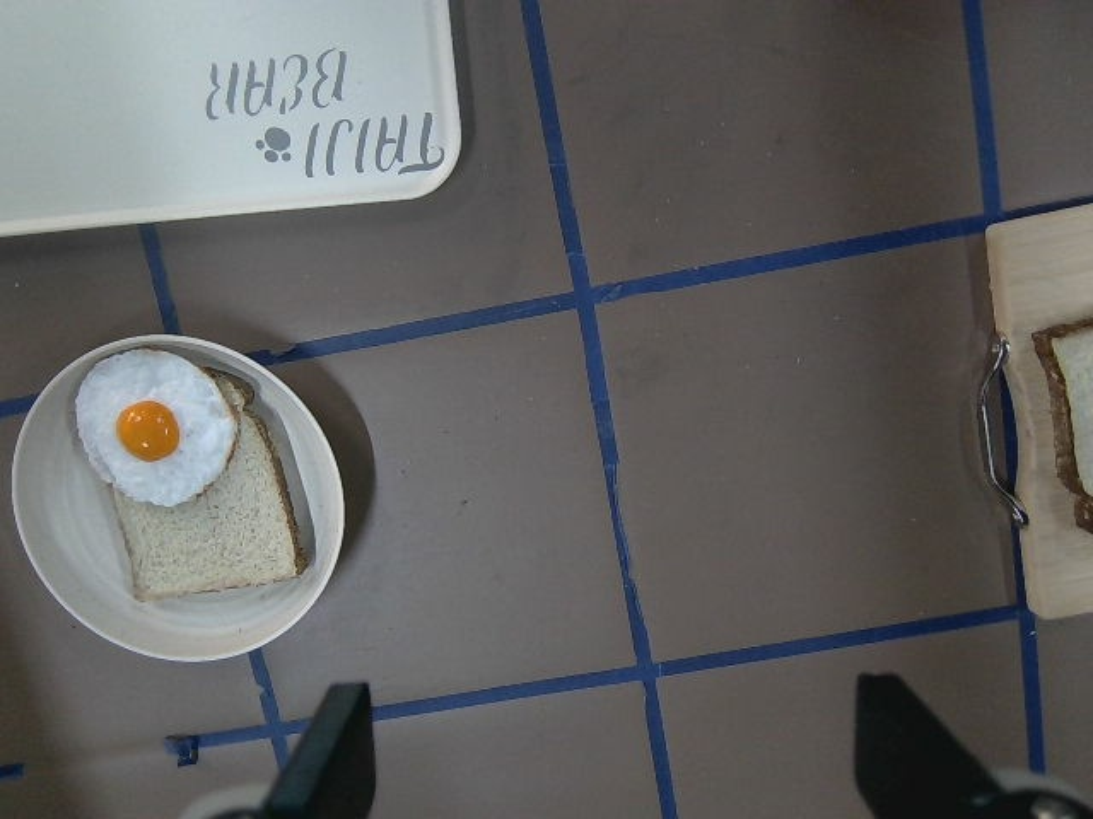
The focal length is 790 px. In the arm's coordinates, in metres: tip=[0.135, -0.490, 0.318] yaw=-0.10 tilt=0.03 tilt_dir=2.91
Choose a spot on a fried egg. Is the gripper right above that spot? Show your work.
Fried egg: pixel (154, 417)
Where the gripper would land: (587, 448)
Gap right in the picture ≈ -0.246 m
Gap up in the picture ≈ 0.028 m
Picture right, in the arm's axes = (cos(yaw), sin(yaw)) = (cos(-0.10), sin(-0.10)) = (0.995, -0.100)
Picture up, in the arm's axes = (-sin(yaw), cos(yaw)) = (0.100, 0.995)
Move = gap right × picture right + gap up × picture up = -0.246 × (0.995, -0.100) + 0.028 × (0.100, 0.995) = (-0.242, 0.052) m
Target = tip + move = (0.135, -0.490) + (-0.242, 0.052) = (-0.107, -0.438) m
Distance to move = √((-0.242)² + 0.052²) = 0.248 m
Lined up (within 0.02 m)? 0.248 ≥ 0.02, so no
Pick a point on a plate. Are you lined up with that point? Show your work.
Plate: pixel (70, 529)
Where the gripper would land: (587, 448)
Gap right in the picture ≈ -0.318 m
Gap up in the picture ≈ -0.043 m
Picture right, in the arm's axes = (cos(yaw), sin(yaw)) = (cos(-0.10), sin(-0.10)) = (0.995, -0.100)
Picture up, in the arm's axes = (-sin(yaw), cos(yaw)) = (0.100, 0.995)
Move = gap right × picture right + gap up × picture up = -0.318 × (0.995, -0.100) + (-0.043) × (0.100, 0.995) = (-0.321, -0.011) m
Target = tip + move = (0.135, -0.490) + (-0.321, -0.011) = (-0.186, -0.501) m
Distance to move = √((-0.321)² + (-0.011)²) = 0.321 m
Lined up (within 0.02 m)? 0.321 ≥ 0.02, so no
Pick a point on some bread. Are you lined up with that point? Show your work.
Bread: pixel (229, 538)
Where the gripper would land: (587, 448)
Gap right in the picture ≈ -0.216 m
Gap up in the picture ≈ -0.048 m
Picture right, in the arm's axes = (cos(yaw), sin(yaw)) = (cos(-0.10), sin(-0.10)) = (0.995, -0.100)
Picture up, in the arm's axes = (-sin(yaw), cos(yaw)) = (0.100, 0.995)
Move = gap right × picture right + gap up × picture up = -0.216 × (0.995, -0.100) + (-0.048) × (0.100, 0.995) = (-0.220, -0.026) m
Target = tip + move = (0.135, -0.490) + (-0.220, -0.026) = (-0.085, -0.516) m
Distance to move = √((-0.220)² + (-0.026)²) = 0.222 m
Lined up (within 0.02 m)? 0.222 ≥ 0.02, so no
